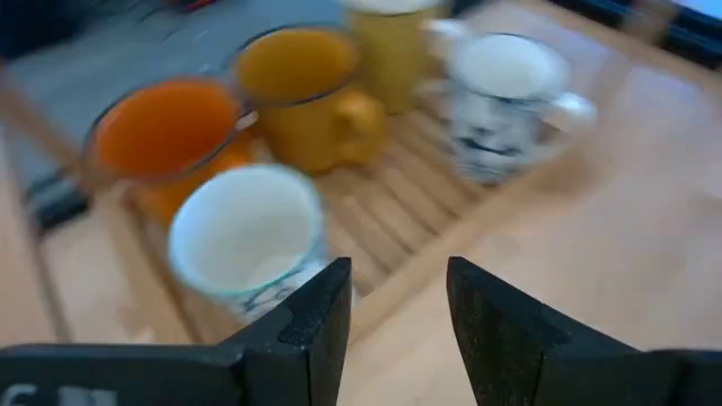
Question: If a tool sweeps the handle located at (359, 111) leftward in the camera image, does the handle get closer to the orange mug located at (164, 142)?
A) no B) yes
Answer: B) yes

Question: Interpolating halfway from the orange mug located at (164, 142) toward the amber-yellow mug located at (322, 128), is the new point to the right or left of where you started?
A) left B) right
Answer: B) right

